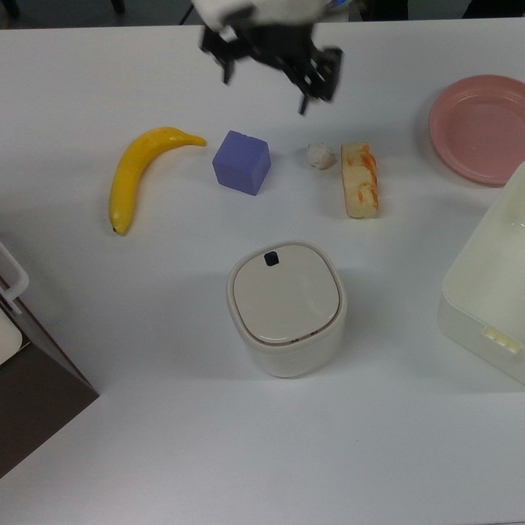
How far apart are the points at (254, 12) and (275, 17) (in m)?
0.032
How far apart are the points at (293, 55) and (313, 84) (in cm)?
5.1
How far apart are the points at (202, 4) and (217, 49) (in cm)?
16.2
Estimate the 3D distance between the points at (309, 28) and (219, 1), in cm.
11.0
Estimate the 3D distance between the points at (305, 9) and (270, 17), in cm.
3.5
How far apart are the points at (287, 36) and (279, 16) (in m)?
0.022
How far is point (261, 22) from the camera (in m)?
0.594
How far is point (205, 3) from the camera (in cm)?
53.6
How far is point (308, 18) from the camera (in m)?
0.605
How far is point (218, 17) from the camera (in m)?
0.551
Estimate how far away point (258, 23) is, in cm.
59.6
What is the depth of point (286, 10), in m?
0.566
